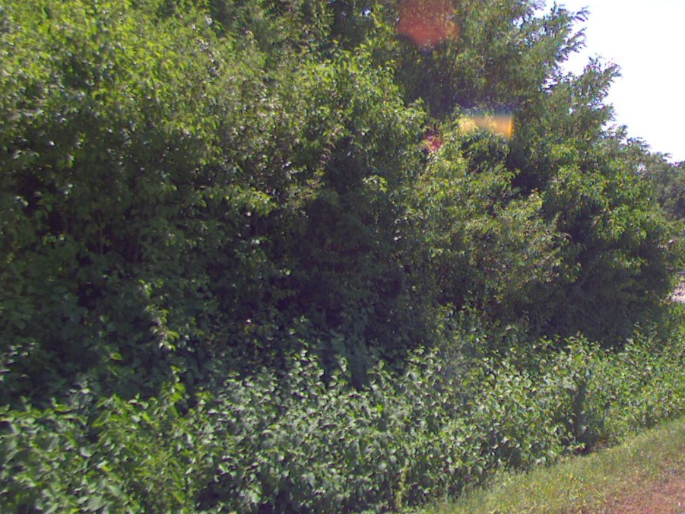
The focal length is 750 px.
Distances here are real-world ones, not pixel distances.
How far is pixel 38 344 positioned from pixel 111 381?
0.81 m

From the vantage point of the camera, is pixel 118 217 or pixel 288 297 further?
pixel 288 297

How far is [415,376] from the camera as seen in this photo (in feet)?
21.5

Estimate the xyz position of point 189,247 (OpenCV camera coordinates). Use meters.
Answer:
(-1.41, -0.08, 7.30)

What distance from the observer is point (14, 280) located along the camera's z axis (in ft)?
21.1

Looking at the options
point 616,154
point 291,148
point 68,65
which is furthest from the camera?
point 616,154

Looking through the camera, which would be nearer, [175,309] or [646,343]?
[175,309]

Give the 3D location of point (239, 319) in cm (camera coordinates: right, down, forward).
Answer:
(-103, 62, 784)

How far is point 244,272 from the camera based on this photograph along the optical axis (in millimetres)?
7245

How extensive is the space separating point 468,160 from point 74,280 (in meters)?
5.62

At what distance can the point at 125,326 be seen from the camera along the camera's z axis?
6491mm

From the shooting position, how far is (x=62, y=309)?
730 cm

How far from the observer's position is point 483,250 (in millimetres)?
9950

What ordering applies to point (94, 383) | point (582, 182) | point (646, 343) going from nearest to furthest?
point (94, 383) < point (646, 343) < point (582, 182)

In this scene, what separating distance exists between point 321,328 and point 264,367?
1.79m

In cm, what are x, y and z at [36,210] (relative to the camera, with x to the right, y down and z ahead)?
(-269, -40, 711)

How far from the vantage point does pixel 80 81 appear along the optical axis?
640 cm

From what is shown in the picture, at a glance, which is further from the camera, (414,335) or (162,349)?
(414,335)

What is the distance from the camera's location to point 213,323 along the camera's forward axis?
7325 millimetres

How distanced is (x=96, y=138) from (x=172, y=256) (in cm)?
109

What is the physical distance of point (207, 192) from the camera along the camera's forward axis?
22.7 ft

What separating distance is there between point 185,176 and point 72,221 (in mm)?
1059

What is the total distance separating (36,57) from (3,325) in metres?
1.98
